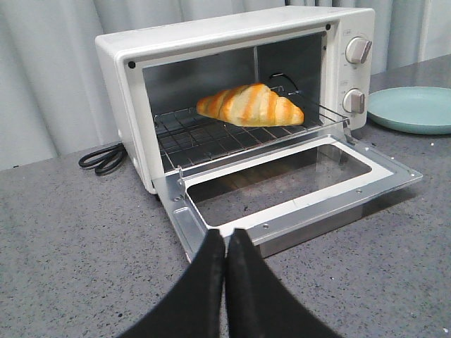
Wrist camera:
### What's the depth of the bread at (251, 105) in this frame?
17.6 inches

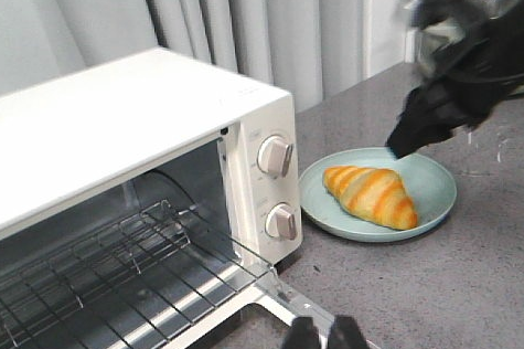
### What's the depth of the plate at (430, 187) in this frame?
27.6 inches

